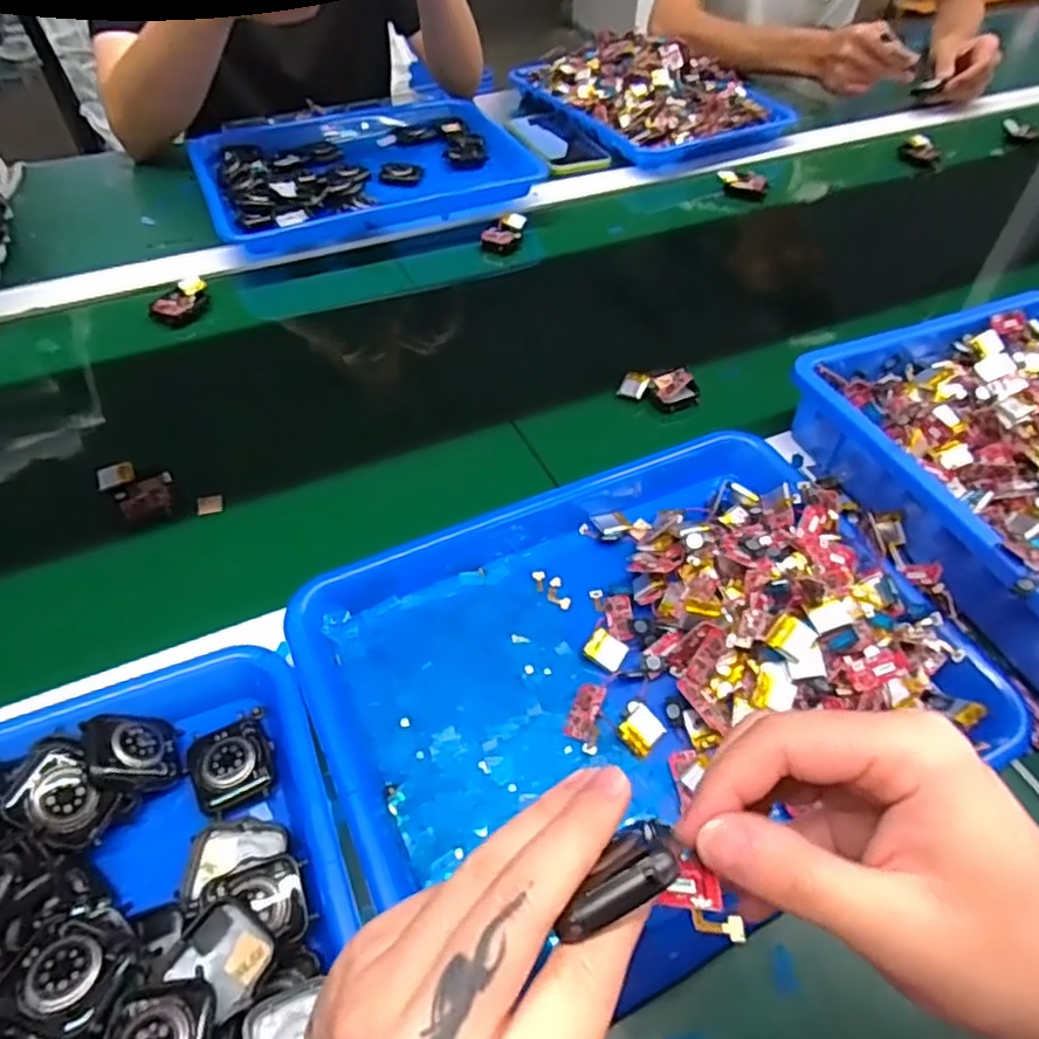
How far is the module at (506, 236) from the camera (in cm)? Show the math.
Endpoints: (481, 234), (523, 234)
Physical span ≈ 4.3 cm
Span in the image = 523 - 481 = 42 px
Focal length ≈ 700 px
Depth = focal length * physical span / span in the image = 700 * 4.3 / 42 = 71.7 cm
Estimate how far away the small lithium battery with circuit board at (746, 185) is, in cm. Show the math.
Endpoints: (719, 181), (768, 186)
Physical span ≈ 5.6 cm
Span in the image = sqrt((768 - 719)^2 + (186 - 181)^2) = 49 px
Depth = focal length * physical span / span in the image = 700 * 5.6 / 49 = 80.0 cm
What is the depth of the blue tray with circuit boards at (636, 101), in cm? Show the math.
Endpoints: (511, 73), (796, 121)
Physical span ≈ 37.3 cm
Span in the image = sqrt((796 - 511)^2 + (121 - 73)^2) = 289 px
Depth = focal length * physical span / span in the image = 700 * 37.3 / 289 = 90.3 cm
